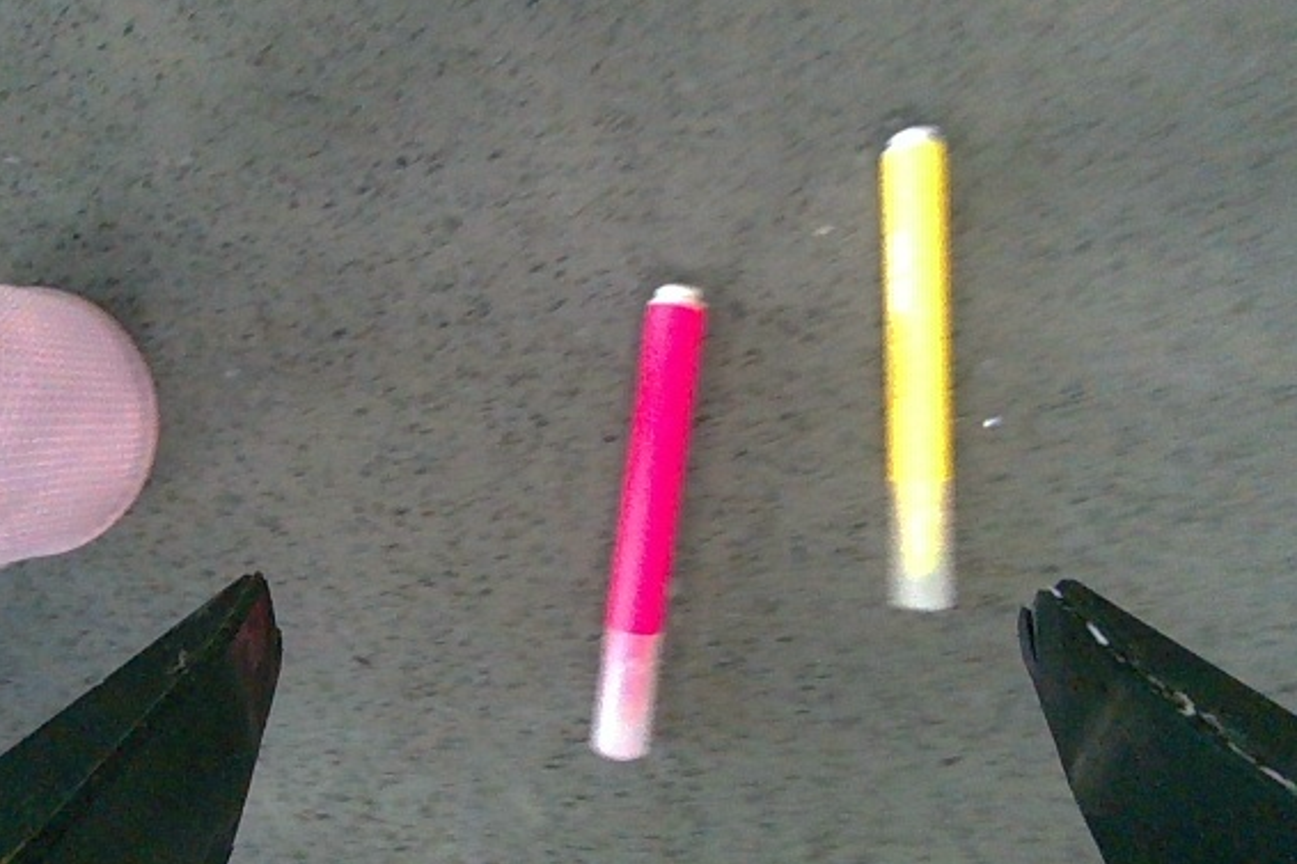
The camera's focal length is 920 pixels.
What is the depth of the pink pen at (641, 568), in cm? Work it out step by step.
Physical size ≈ 13.2 cm
Endpoints: (616, 757), (679, 287)
Size in pixels = √((679 - 616)² + (757 - 287)²) = 474 px
Distance from the camera = focal length × physical size / size in pixels = 920 × 13.2 / 474 = 25.6 cm
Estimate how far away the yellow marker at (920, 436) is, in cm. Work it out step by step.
Physical size ≈ 13.3 cm
Endpoints: (913, 129), (924, 608)
Size in pixels = √((924 - 913)² + (608 - 129)²) = 479 px
Distance from the camera = focal length × physical size / size in pixels = 920 × 13.3 / 479 = 25.5 cm
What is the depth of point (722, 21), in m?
0.27
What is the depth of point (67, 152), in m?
0.28
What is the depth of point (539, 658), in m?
0.26
